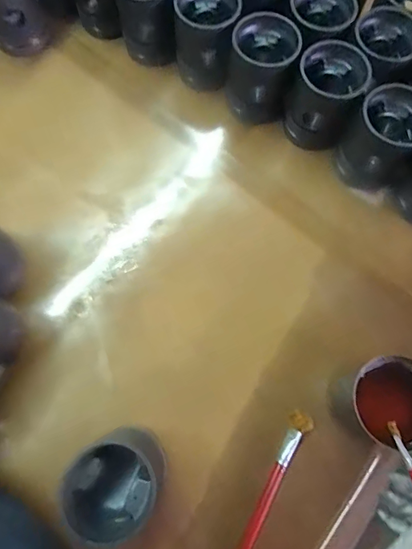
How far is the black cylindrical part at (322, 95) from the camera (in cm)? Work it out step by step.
Edges: (351, 44), (293, 144)
Actual size ≈ 16.4 cm
Size in the image = sqrt((351 - 293)^2 + (144 - 44)^2) = 116 px
Focal length ≈ 370 px
Depth = focal length * actual size / size in the image = 370 * 16.4 / 116 = 52.3 cm
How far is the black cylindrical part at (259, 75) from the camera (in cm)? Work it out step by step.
Edges: (278, 13), (241, 120)
Actual size ≈ 16.3 cm
Size in the image = sqrt((278 - 241)^2 + (120 - 13)^2) = 113 px
Depth = focal length * actual size / size in the image = 370 * 16.3 / 113 = 53.4 cm
